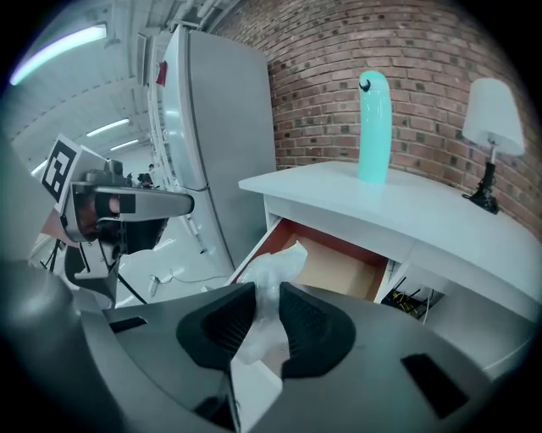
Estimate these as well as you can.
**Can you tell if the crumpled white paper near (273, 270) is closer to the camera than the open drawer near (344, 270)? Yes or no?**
Yes

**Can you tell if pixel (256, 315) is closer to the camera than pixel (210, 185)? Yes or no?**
Yes

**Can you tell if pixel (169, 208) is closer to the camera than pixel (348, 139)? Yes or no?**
Yes

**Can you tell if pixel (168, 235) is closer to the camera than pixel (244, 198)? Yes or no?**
No

